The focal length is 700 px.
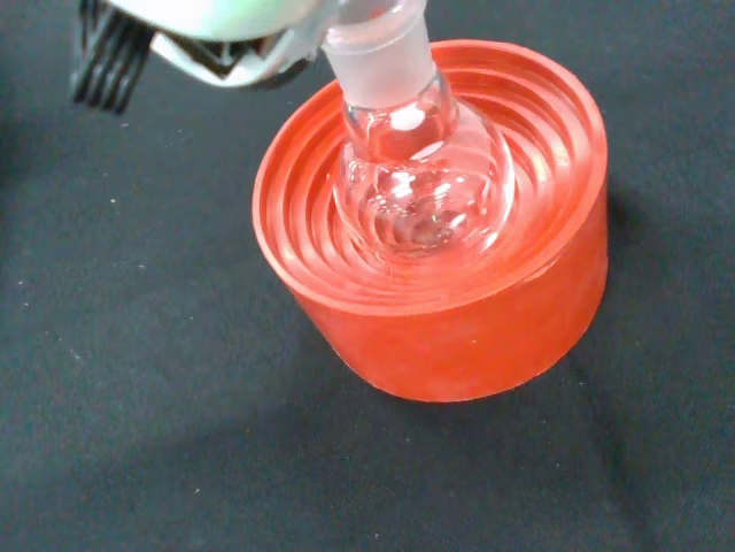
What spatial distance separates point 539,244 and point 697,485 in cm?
7.0

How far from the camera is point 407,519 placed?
185 mm

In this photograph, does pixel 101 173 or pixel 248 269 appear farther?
pixel 101 173

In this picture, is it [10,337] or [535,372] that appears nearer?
[535,372]

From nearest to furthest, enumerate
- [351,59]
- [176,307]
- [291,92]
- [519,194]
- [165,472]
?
1. [351,59]
2. [519,194]
3. [165,472]
4. [176,307]
5. [291,92]

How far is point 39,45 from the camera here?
380 mm

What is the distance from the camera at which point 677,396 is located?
0.183 metres

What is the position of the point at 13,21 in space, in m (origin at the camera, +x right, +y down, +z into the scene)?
(-0.205, -0.147, 0.405)

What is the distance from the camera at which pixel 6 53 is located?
0.386 m

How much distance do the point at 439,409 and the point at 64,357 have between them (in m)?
0.138

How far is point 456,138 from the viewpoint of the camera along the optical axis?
0.175 meters

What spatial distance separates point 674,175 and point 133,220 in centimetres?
19.9

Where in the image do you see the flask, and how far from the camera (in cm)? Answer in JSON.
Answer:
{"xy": [424, 173], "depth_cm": 17.6}

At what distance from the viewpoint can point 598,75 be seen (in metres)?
0.256

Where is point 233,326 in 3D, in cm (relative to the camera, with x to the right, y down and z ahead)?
(-4.6, 1.7, 23.7)

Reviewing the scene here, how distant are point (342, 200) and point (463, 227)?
0.111ft

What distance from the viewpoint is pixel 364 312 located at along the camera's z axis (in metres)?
0.164

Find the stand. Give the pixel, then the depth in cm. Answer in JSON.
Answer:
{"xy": [459, 312], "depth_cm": 16.0}

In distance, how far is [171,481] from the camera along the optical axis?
0.210m
